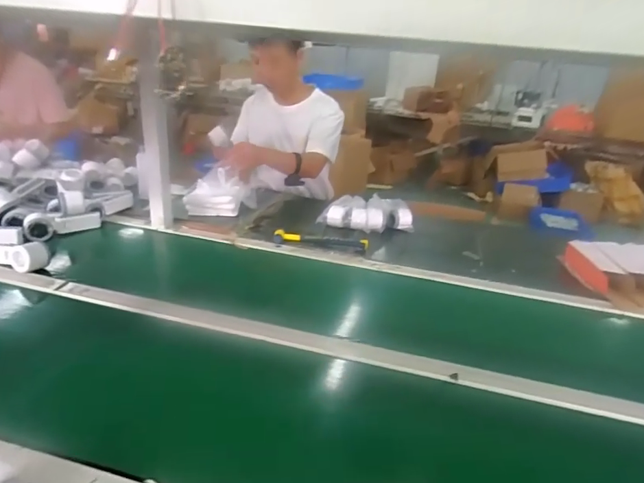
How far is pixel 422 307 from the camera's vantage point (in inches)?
42.95

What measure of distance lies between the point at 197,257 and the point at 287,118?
2.245 ft

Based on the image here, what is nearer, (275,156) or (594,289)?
(594,289)

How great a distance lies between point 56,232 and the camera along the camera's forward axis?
1.10 metres

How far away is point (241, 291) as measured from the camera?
3.936 ft

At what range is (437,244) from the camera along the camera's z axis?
4.338 feet

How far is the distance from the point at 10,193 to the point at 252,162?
661 mm

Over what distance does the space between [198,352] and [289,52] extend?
1.21 m

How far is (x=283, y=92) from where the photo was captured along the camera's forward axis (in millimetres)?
1578

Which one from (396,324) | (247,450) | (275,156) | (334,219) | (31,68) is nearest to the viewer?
(247,450)

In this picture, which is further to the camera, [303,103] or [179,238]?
[303,103]

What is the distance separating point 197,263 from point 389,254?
0.55 metres

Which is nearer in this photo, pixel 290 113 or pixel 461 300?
pixel 461 300

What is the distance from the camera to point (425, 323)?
1.10 meters

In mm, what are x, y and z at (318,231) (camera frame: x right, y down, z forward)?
(-10, -29, 1288)

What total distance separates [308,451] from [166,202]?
754 millimetres

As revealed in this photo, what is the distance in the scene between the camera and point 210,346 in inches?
24.73

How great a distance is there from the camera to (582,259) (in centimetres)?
110.2

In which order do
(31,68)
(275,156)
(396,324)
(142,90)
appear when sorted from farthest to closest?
(31,68), (275,156), (396,324), (142,90)

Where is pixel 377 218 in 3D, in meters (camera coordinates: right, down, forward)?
(0.158, -0.065, 1.256)

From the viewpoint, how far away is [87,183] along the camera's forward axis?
129.6 centimetres

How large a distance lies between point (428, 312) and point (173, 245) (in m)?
0.67

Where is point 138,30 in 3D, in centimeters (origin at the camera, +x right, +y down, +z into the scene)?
(-40.5, -46.7, 98.4)
